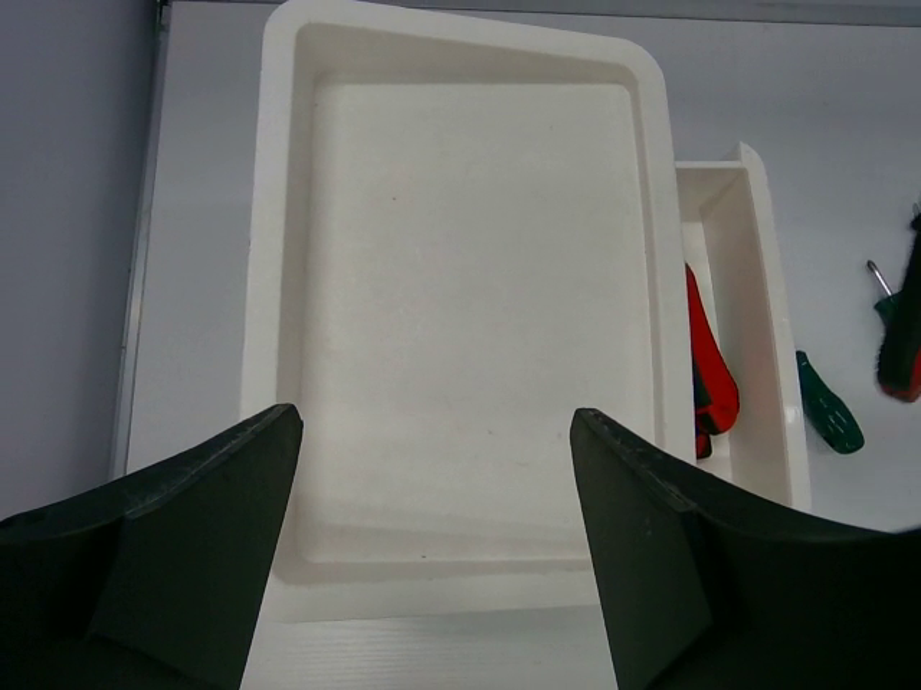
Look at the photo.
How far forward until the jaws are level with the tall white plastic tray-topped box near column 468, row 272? Around 118 mm.
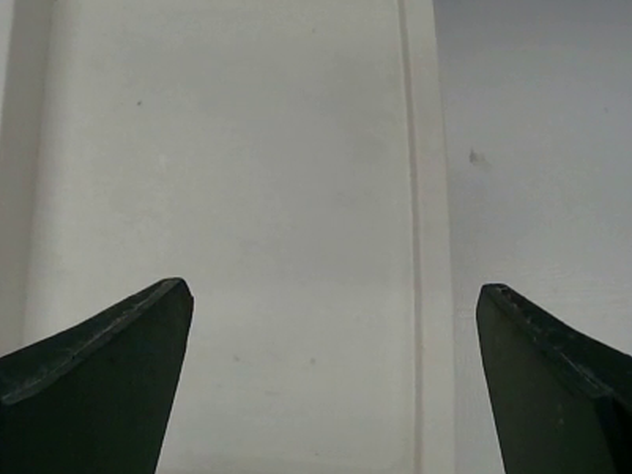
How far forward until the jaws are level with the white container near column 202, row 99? Around 140 mm.
